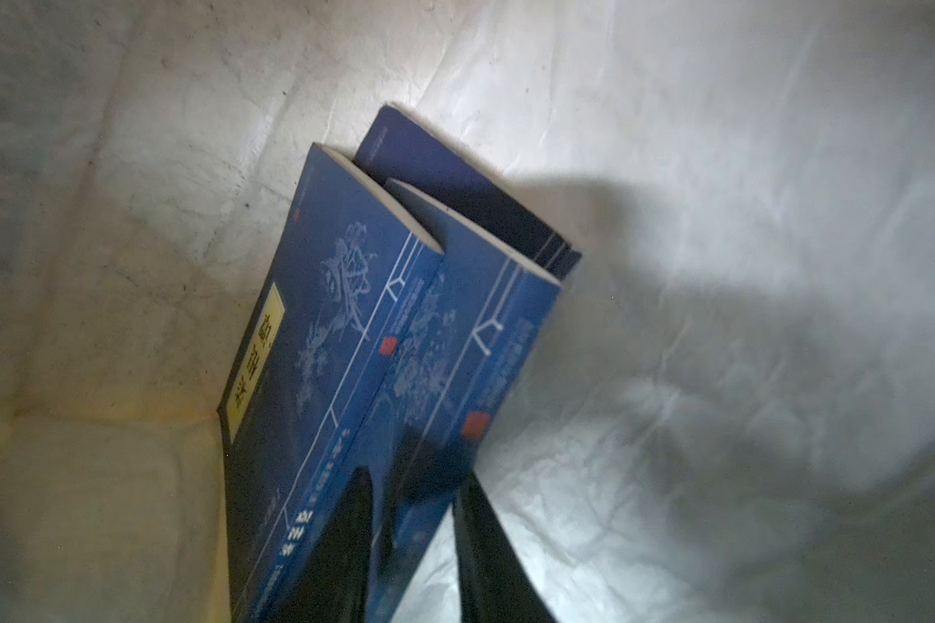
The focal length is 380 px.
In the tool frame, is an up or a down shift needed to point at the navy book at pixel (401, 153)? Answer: up
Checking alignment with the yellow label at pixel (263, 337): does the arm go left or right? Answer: left
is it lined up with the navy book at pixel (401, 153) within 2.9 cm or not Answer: No
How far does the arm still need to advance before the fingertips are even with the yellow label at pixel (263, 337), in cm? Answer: 8.9
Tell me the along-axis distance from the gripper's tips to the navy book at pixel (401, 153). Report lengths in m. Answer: 0.099
